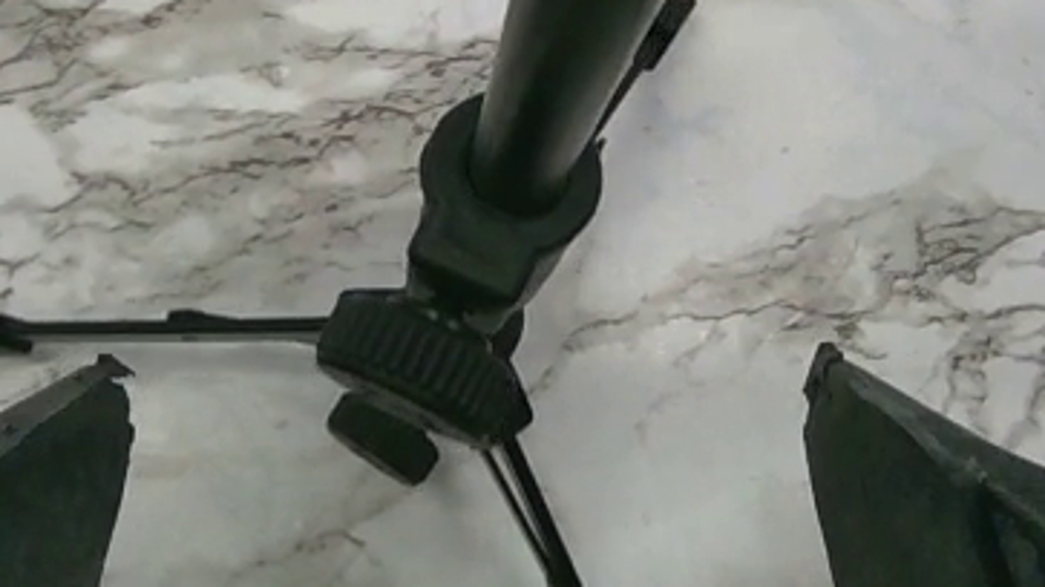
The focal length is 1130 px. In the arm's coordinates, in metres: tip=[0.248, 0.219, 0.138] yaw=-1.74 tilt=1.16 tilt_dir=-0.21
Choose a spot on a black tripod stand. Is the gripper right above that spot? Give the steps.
Black tripod stand: at (525, 153)
Spot straight below the gripper: (443, 474)
Offset right in the image ≈ 0.004 m
Offset up in the image ≈ 0.014 m
Image right, in the arm's axes = (cos(yaw), sin(yaw)) = (cos(-1.74), sin(-1.74)) = (-0.168, -0.986)
Image up, in the arm's axes = (-sin(yaw), cos(yaw)) = (0.986, -0.168)
Move = offset right * image right + offset up * image up = 0.004 * (-0.168, -0.986) + 0.014 * (0.986, -0.168) = (0.013, -0.006) m
New position = tip + move = (0.248, 0.219) + (0.013, -0.006) = (0.261, 0.213) m
Distance to move = sqrt(0.013^2 + (-0.006)^2) = 0.014 m
Lined up (within 0.02 m)? 0.014 < 0.02, so yes
